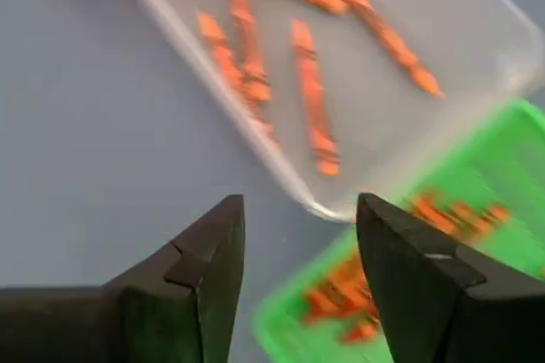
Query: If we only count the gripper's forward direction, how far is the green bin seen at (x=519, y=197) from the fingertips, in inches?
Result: ~3.1 inches
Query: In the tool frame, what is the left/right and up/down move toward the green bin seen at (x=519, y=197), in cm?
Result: 12.0 centimeters right, 3.4 centimeters down
